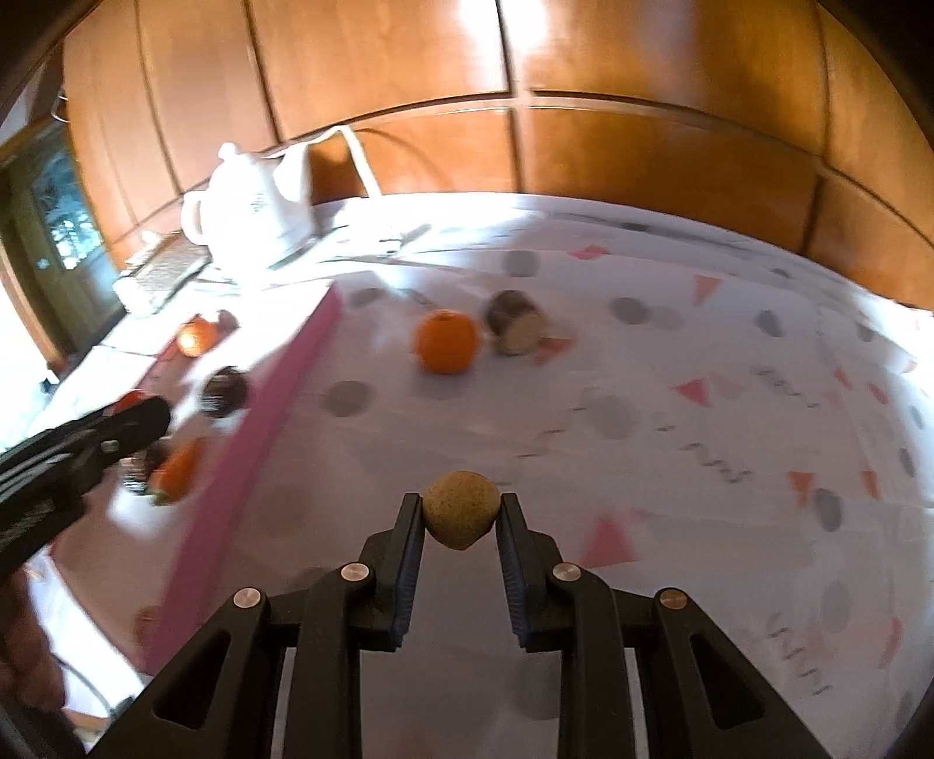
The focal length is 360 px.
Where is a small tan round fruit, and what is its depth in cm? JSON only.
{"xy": [462, 509], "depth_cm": 10.9}
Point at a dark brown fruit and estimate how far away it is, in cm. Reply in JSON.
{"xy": [513, 329], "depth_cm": 21.0}
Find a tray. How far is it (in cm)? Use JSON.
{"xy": [304, 362], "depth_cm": 23.3}
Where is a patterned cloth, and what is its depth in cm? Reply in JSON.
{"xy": [700, 409], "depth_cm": 18.4}
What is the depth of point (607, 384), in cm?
20.5
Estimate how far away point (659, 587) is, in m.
0.12
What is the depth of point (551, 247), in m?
0.32
